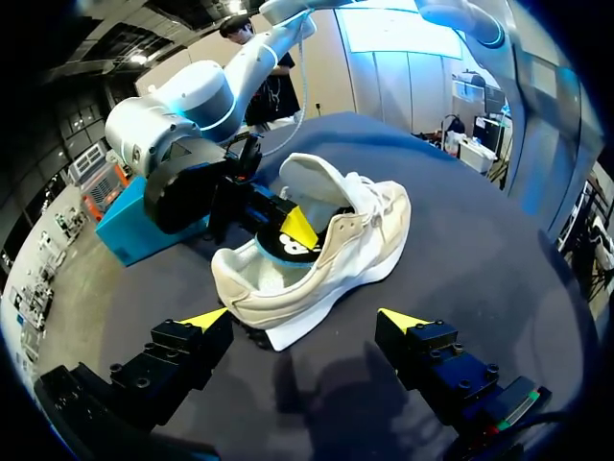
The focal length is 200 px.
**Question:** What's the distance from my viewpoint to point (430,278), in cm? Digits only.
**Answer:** 22.2

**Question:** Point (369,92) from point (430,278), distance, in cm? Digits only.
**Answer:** 224.2

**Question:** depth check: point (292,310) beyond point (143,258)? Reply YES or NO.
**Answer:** NO

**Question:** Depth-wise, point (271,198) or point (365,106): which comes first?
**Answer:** point (271,198)

